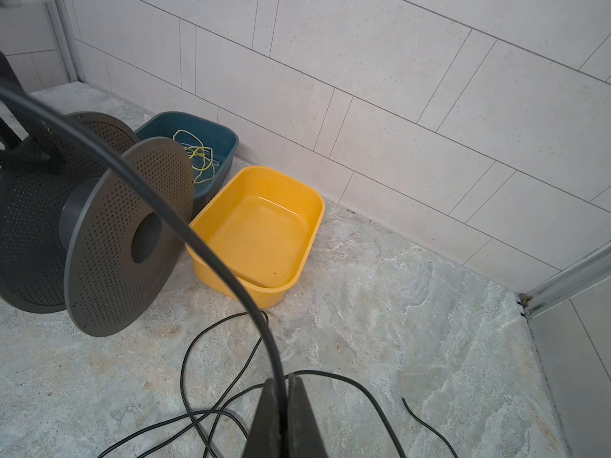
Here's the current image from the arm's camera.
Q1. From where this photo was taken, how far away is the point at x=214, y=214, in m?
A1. I'd estimate 0.392 m.

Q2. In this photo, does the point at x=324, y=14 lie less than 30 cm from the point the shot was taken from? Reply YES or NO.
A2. NO

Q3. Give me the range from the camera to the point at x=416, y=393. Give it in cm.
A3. Roughly 35.5 cm.

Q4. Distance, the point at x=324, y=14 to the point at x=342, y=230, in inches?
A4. They're about 13.7 in apart.

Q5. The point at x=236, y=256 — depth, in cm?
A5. Close to 40.4 cm.

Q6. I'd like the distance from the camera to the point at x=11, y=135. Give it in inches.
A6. Approximately 7.6 in.

